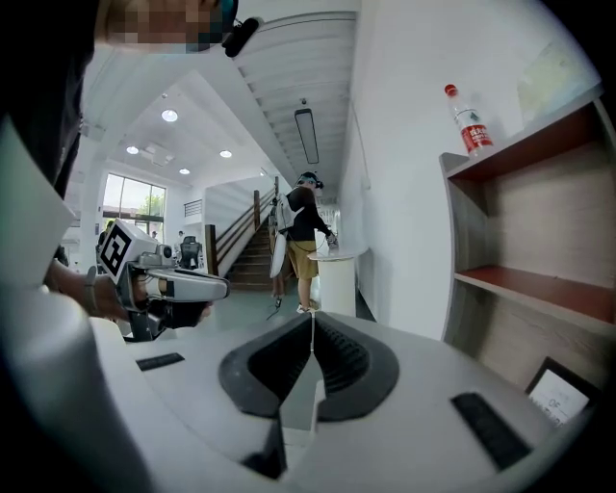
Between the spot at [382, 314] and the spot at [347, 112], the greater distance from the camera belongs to the spot at [347, 112].
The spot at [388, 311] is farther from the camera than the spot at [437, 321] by 52.2 centimeters.
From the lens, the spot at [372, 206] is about 123.4 centimeters away.
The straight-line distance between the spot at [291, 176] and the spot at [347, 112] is 219.4 centimeters.
